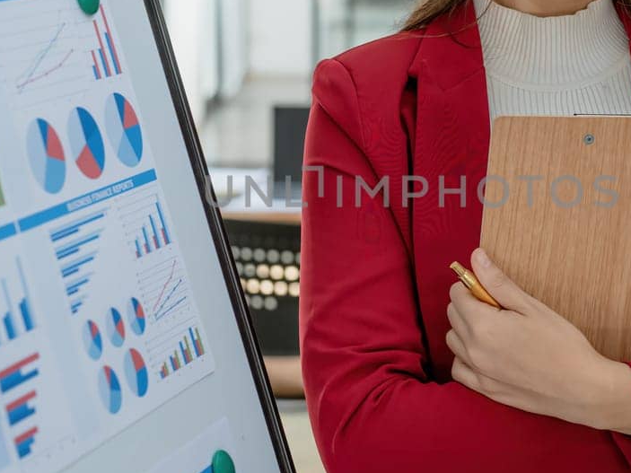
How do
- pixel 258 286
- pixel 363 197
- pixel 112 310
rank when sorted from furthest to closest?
1. pixel 258 286
2. pixel 363 197
3. pixel 112 310

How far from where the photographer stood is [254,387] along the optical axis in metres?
1.06

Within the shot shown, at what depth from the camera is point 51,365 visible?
33.0 inches

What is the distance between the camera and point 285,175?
334 centimetres

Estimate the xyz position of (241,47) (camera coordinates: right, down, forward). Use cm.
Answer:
(-47, -119, 823)

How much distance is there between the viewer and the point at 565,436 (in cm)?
102

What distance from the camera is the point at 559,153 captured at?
0.99 m

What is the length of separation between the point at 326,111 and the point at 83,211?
33cm

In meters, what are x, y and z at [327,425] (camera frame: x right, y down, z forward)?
(0.01, 0.15, 1.08)

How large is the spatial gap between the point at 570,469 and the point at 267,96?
7.37 m

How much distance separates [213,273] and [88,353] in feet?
0.60

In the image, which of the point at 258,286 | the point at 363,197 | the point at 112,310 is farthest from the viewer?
the point at 258,286

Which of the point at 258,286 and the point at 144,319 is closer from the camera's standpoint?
the point at 144,319

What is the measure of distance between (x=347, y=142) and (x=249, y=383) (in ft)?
0.77

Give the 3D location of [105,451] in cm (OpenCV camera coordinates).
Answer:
(-14, 14, 87)

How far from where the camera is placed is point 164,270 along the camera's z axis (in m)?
0.97

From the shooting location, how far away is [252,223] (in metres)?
3.04

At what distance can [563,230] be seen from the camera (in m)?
1.02

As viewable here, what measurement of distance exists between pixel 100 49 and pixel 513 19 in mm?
444

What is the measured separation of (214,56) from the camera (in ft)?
27.0

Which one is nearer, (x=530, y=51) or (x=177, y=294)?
(x=177, y=294)

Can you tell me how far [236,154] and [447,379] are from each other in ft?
23.7
